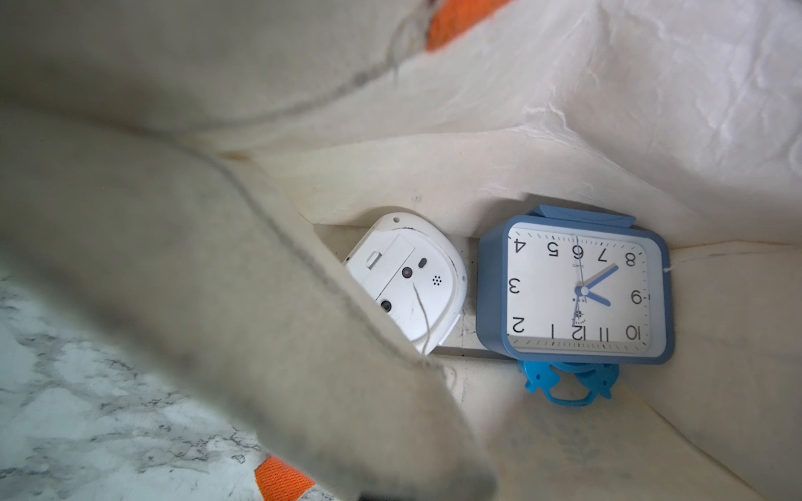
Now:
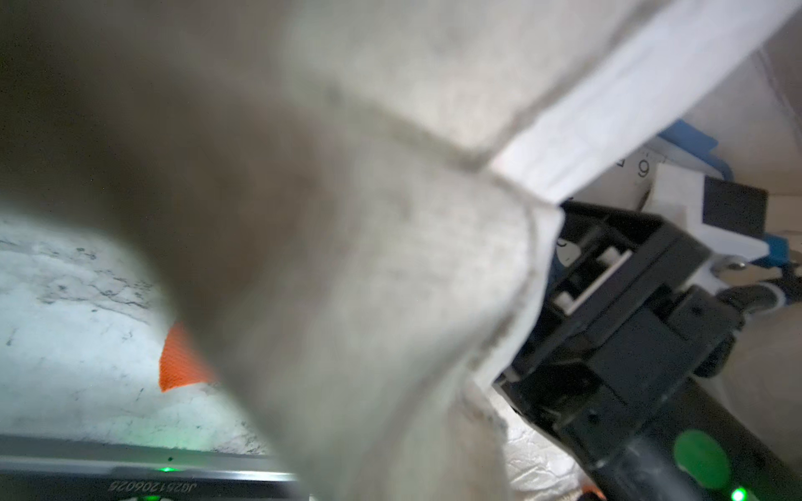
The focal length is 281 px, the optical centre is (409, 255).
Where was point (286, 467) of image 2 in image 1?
moved
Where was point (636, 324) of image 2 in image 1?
moved
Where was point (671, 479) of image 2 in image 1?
moved
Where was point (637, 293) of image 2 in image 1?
moved
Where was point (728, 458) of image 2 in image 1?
moved
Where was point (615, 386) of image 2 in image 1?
moved
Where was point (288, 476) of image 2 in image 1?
moved
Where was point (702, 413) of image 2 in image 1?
moved
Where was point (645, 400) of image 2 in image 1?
moved
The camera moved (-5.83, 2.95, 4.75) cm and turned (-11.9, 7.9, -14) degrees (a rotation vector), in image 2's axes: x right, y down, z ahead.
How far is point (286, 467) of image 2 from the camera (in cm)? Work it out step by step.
Same point in image 1: it moved, so can't triangulate
Depth: about 6.5 cm
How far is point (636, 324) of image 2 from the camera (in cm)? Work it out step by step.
Same point in image 1: it moved, so can't triangulate
Depth: about 9.2 cm
